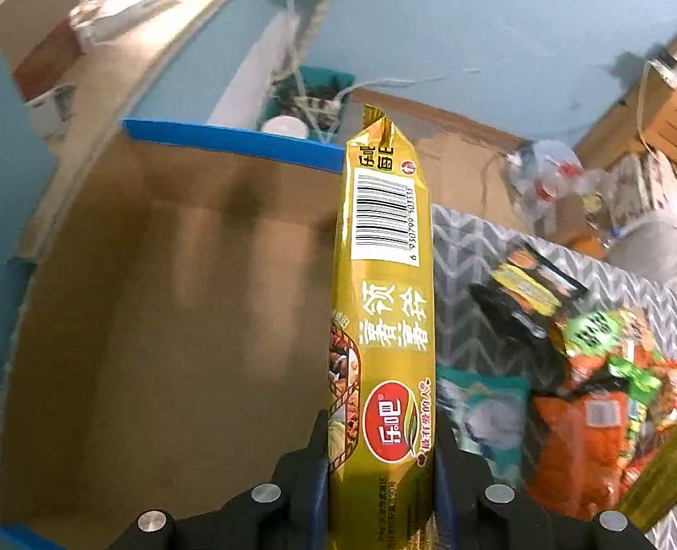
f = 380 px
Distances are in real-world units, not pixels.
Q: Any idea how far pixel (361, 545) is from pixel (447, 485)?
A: 1.1 in.
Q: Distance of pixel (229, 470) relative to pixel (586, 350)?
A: 12.7 in.
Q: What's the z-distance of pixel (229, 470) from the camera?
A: 10.0 in.
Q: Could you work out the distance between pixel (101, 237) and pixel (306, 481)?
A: 10.4 in.
